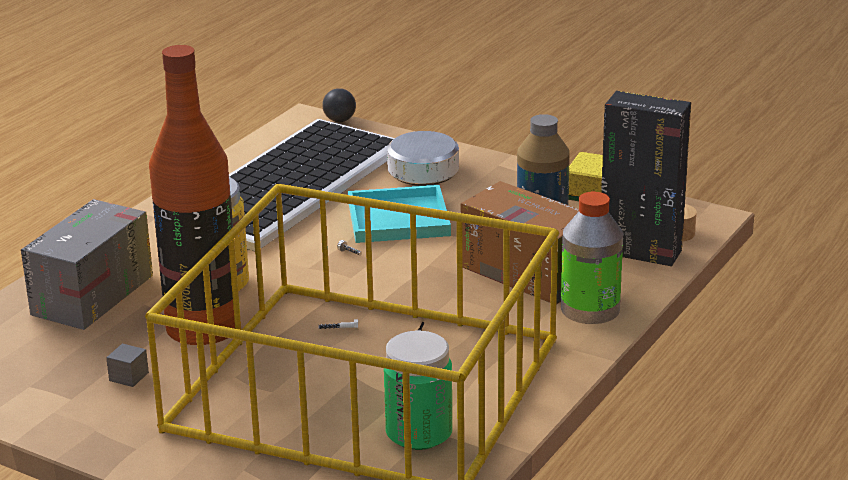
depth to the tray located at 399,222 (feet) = 6
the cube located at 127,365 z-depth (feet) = 5
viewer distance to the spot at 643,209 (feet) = 6
